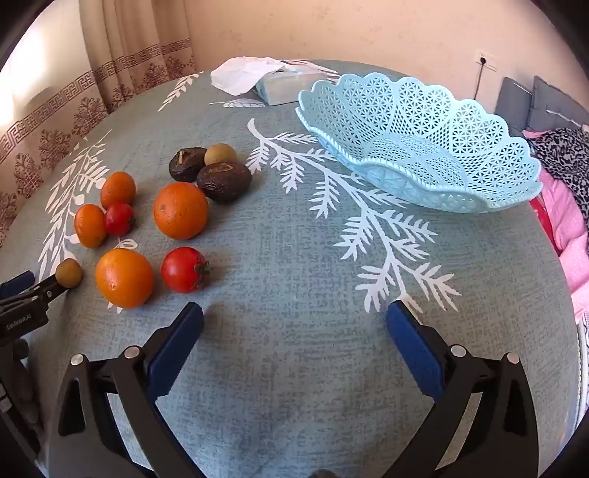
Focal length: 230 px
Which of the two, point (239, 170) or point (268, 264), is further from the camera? point (239, 170)
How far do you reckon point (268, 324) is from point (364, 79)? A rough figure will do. 10 inches
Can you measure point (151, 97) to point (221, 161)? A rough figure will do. 12 inches
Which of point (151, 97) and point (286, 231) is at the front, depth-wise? point (286, 231)
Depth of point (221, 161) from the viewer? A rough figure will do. 6 inches
